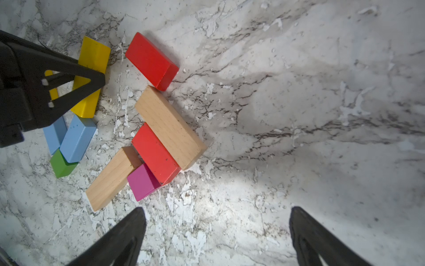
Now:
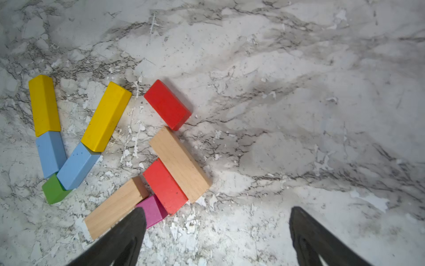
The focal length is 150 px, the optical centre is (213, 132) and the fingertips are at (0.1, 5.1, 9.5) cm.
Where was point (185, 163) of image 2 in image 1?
[173, 125]
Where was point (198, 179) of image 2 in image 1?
[188, 141]
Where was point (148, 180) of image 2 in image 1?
[137, 148]
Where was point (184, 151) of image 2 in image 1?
[172, 112]
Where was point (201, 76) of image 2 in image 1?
[186, 20]
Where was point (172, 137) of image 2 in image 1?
[158, 97]
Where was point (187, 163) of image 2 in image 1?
[175, 125]
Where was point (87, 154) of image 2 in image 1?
[82, 126]
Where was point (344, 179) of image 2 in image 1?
[389, 126]
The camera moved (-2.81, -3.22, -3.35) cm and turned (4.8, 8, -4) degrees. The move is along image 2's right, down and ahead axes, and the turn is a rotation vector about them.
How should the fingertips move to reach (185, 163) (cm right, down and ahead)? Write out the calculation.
Match in image 1: (173, 125)
Lens distortion: small
With the camera's turn undone = (173, 125) rotated by (-4.8, -8, 4) degrees = (150, 134)
Parallax in x = 150 − 185 = -35 px
Pixels from centre = 150 − 213 = -63 px
Depth = (focal length × move right − pixels from centre × move ahead) / parallax = (150 × (-2.81) − (-63) × (-3.35)) / (-35) = (-421.5 − 211.05) / (-35) = -632.55 / (-35) = 18.1 cm
Right of the camera ≈ -3.3 cm
Down from the camera ≈ 3.6 cm
Offset = (right, down, depth) − fingertips = (-3.3, 3.6, 18.1) − (0.1, 5.1, 9.5) = (-3.4, -1.5, 8.6) cm
Between the fingers? no
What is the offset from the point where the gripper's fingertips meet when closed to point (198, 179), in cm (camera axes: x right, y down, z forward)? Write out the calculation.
Match in image 1: (188, 141)
Lens distortion: small
With the camera's turn undone = (188, 141) rotated by (-4.8, -8, 4) degrees = (164, 152)
Parallax in x = 164 − 198 = -34 px
Pixels from centre = 164 − 213 = -49 px
Depth = (focal length × move right − pixels from centre × move ahead) / parallax = (150 × (-2.81) − (-49) × (-3.35)) / (-34) = (-421.5 − 164.15) / (-34) = -585.65 / (-34) = 17.2 cm
Right of the camera ≈ -1.7 cm
Down from the camera ≈ 5.1 cm
Offset = (right, down, depth) − fingertips = (-1.7, 5.1, 17.2) − (0.1, 5.1, 9.5) = (-1.8, 0.0, 7.7) cm
Between the fingers? no
